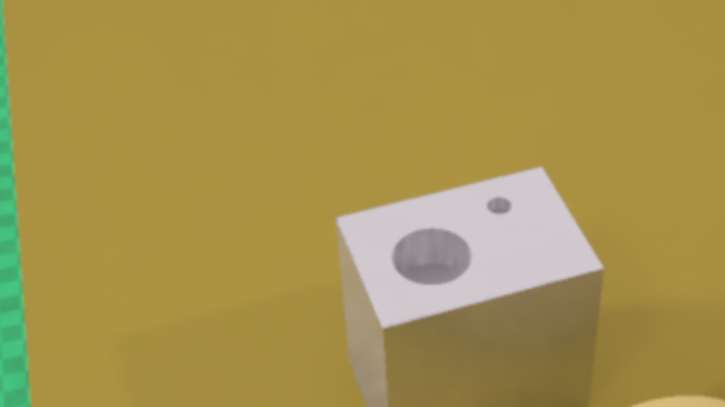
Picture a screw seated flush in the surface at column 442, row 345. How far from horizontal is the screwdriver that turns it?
~0°
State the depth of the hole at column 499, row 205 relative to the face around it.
~0.5 centimeters
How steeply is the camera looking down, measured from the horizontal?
~43°
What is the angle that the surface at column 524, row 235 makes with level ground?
~0°
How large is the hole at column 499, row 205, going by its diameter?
~0.8 centimeters
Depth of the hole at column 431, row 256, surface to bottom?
~1.6 centimeters
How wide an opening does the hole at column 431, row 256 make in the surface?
~2.5 centimeters
